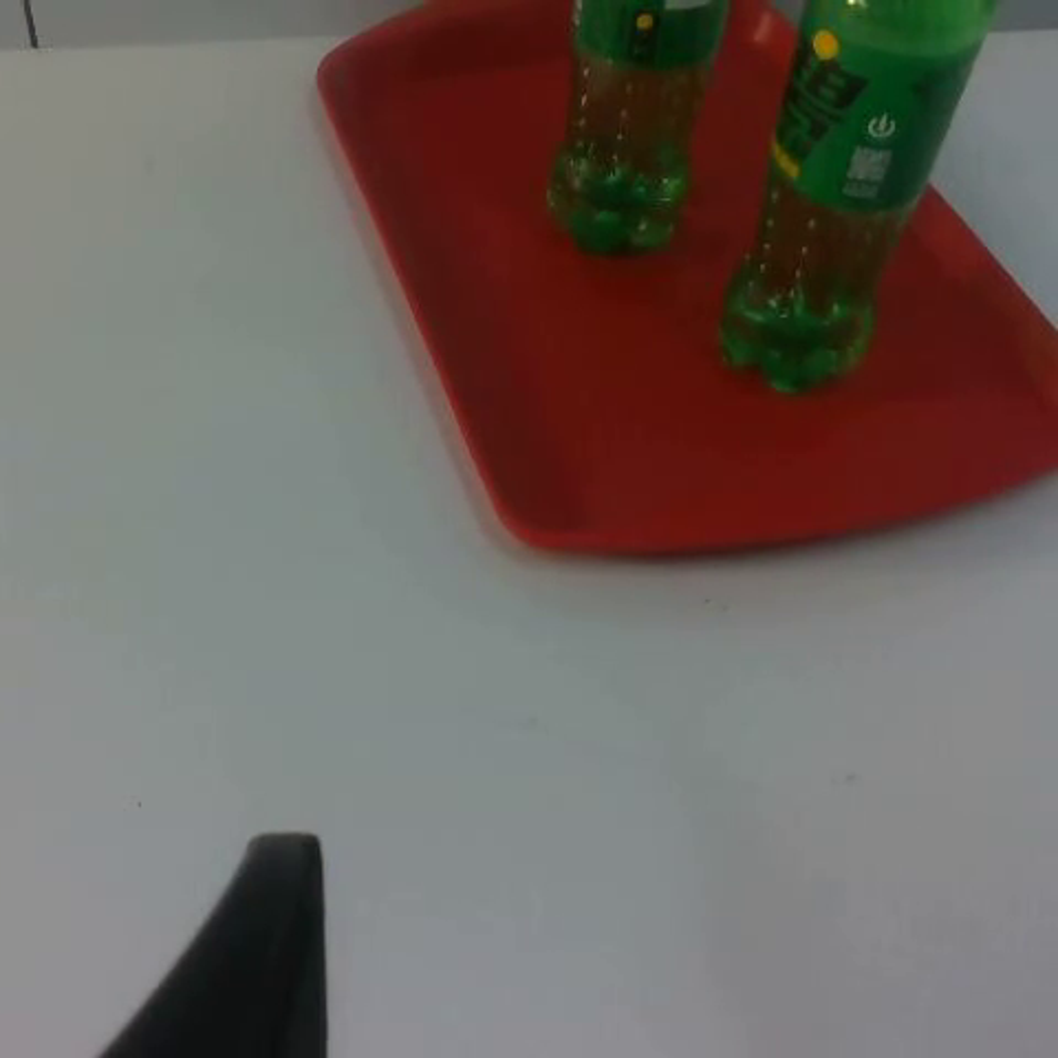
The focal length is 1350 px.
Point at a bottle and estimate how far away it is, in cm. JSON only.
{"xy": [878, 76], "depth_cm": 44.4}
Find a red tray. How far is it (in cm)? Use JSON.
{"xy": [613, 439], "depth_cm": 54.2}
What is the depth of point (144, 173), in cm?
65.6
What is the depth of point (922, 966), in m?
0.406
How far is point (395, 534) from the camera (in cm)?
51.1
